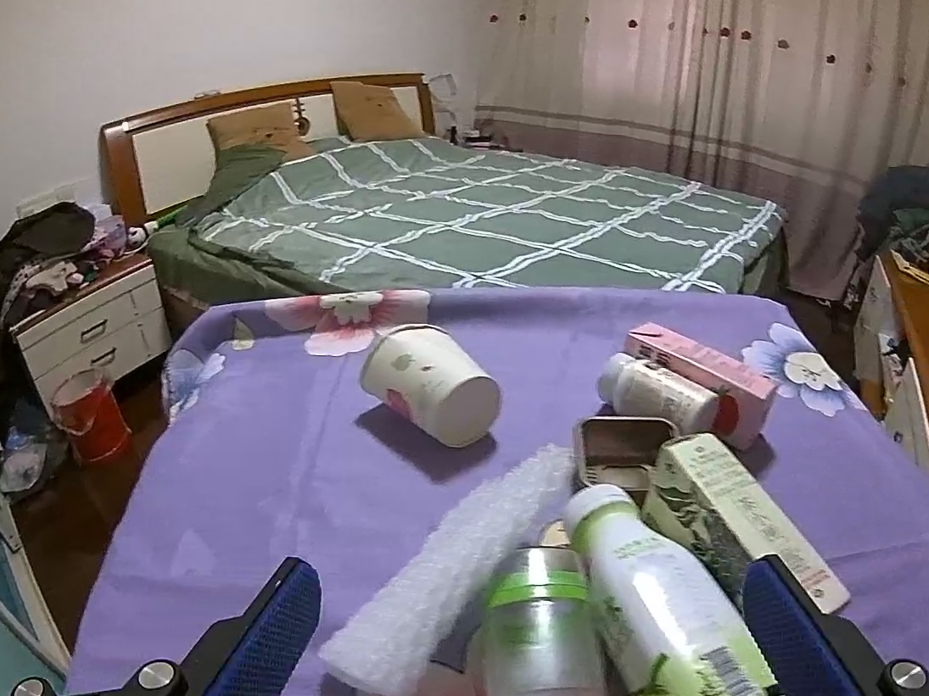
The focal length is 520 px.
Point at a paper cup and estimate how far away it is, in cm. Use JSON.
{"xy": [433, 386], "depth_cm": 33.4}
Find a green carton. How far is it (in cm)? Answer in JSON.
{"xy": [742, 517], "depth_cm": 21.8}
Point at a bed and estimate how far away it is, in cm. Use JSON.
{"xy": [479, 220], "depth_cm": 142.4}
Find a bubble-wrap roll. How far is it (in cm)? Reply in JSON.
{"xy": [454, 559], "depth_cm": 21.3}
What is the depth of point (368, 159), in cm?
203.3
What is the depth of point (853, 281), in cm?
245.8
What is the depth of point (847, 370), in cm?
198.1
